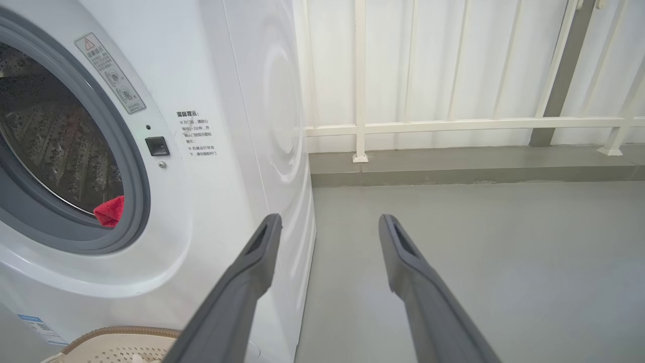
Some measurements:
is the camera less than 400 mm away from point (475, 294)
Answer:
no
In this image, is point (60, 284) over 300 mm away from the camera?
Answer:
yes
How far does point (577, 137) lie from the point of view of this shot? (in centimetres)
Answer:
118.4 cm
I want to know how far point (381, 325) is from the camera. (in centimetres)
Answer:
56.6 cm
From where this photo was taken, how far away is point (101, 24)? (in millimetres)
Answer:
205 mm
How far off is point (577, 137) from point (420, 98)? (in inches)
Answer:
33.6 in
